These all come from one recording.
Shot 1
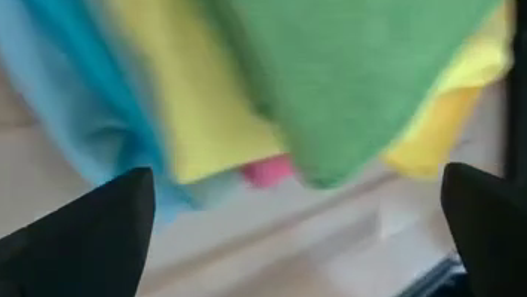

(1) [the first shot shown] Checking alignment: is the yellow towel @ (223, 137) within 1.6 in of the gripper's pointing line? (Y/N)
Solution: Y
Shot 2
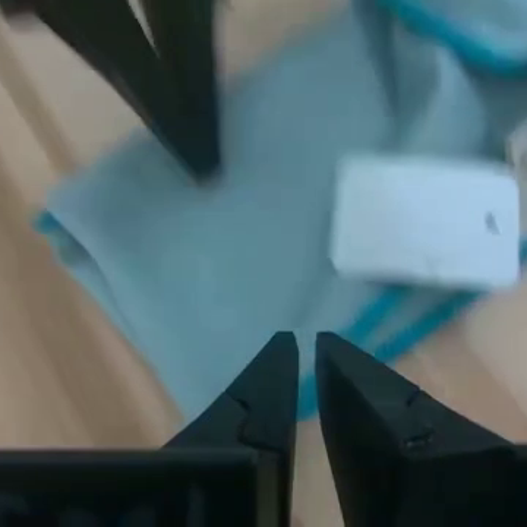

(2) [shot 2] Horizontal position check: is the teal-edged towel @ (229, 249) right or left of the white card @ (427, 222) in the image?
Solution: Left
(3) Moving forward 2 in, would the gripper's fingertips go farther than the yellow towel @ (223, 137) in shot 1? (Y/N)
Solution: Y
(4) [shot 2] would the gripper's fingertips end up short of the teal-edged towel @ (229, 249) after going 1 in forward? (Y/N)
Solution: Y
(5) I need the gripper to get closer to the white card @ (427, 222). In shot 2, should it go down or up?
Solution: Up
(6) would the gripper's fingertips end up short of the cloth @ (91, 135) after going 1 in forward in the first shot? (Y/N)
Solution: Y
